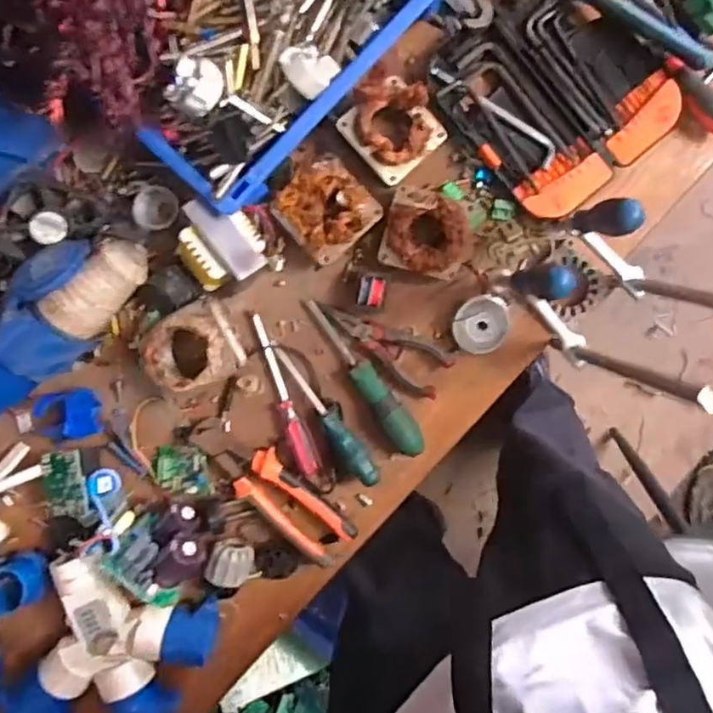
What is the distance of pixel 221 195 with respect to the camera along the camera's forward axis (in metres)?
0.575

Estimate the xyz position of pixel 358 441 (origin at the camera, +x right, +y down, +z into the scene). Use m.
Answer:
(0.005, 0.082, 0.667)

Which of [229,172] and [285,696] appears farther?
[285,696]

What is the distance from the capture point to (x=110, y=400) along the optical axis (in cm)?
70.0

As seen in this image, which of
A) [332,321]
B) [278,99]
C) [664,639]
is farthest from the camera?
[332,321]

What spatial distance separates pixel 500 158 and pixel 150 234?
0.361 m

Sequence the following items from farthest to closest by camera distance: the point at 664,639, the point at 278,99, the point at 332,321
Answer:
1. the point at 332,321
2. the point at 278,99
3. the point at 664,639

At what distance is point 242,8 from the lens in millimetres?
540

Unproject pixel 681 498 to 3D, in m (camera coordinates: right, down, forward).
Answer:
(0.726, 0.312, 1.375)

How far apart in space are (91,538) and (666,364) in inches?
44.11

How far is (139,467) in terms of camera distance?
70.6 centimetres

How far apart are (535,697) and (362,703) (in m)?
0.368

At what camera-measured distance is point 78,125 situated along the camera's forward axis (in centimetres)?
65.6

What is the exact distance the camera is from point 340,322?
2.187 ft

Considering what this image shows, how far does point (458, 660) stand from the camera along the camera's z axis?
0.496m

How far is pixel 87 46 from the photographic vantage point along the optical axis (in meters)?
0.530

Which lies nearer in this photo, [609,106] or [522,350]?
[609,106]

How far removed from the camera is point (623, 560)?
0.566m

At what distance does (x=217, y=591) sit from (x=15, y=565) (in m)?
0.191

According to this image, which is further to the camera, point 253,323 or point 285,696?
point 285,696

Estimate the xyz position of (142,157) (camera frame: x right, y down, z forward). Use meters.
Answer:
(-0.210, -0.202, 0.648)

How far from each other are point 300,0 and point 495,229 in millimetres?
291

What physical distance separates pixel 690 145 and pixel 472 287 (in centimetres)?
27.6
